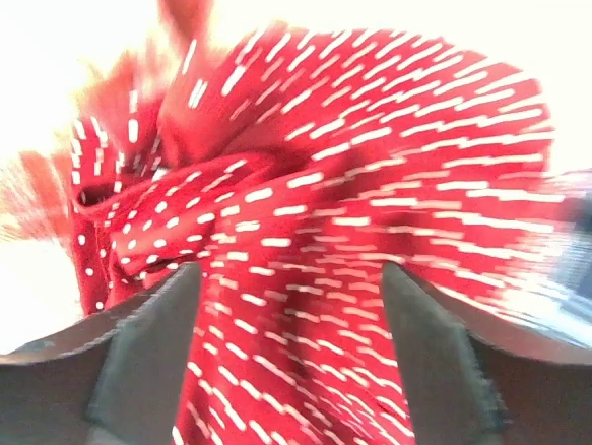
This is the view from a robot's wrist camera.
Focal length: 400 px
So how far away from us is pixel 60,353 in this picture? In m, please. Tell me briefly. From the viewpoint of this photo, pixel 60,353 is 0.068 metres away.
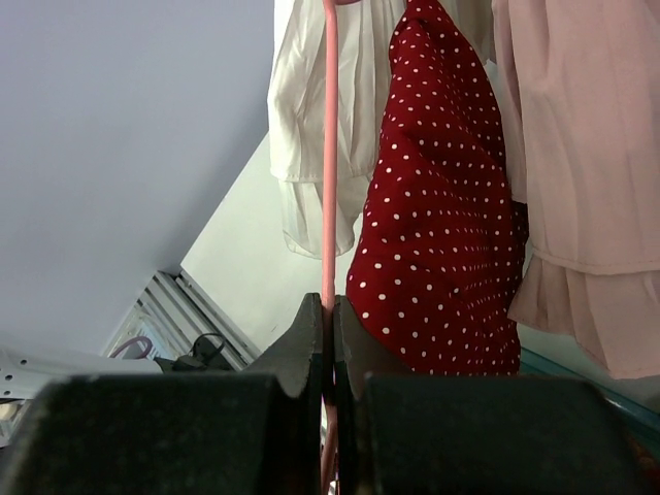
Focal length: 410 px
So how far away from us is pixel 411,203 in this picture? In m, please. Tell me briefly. From the viewpoint of this photo, pixel 411,203 is 0.238 metres away.
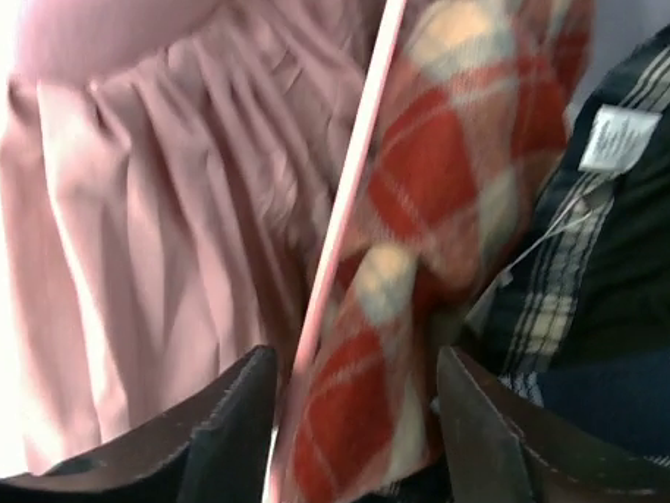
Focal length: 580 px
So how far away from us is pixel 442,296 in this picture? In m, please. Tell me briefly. From the viewpoint of this photo, pixel 442,296 is 0.234 metres away.
